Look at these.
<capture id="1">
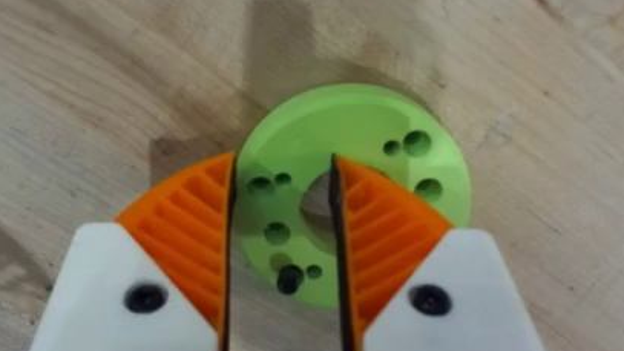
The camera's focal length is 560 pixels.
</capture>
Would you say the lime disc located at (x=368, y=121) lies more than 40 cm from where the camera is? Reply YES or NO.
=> NO
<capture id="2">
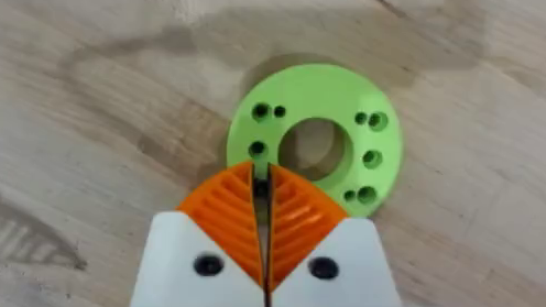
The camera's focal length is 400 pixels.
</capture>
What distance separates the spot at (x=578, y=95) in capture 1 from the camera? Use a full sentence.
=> The spot at (x=578, y=95) in capture 1 lies at roughly 22.1 cm from the camera.
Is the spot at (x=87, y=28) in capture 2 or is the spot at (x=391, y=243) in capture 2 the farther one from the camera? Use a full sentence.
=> Comparing the spot at (x=87, y=28) in capture 2 with the spot at (x=391, y=243) in capture 2, the object at greater depth is the spot at (x=391, y=243) in capture 2.
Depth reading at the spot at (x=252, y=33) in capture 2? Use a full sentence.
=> Seen from the camera, the spot at (x=252, y=33) in capture 2 lies at a depth of 20.9 cm.
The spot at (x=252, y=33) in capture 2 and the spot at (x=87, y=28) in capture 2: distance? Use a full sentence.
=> Measured point to point, the spot at (x=252, y=33) in capture 2 and the spot at (x=87, y=28) in capture 2 are 8.4 cm apart.
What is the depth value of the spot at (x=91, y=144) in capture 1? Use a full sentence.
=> The scene depth at the spot at (x=91, y=144) in capture 1 is 21.0 cm.
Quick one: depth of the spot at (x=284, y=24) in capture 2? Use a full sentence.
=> The spot at (x=284, y=24) in capture 2 sits 21.0 cm from the camera.
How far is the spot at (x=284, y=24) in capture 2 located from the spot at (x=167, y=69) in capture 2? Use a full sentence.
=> In the real scene, the spot at (x=284, y=24) in capture 2 and the spot at (x=167, y=69) in capture 2 are separated by 6.5 cm, point to point.
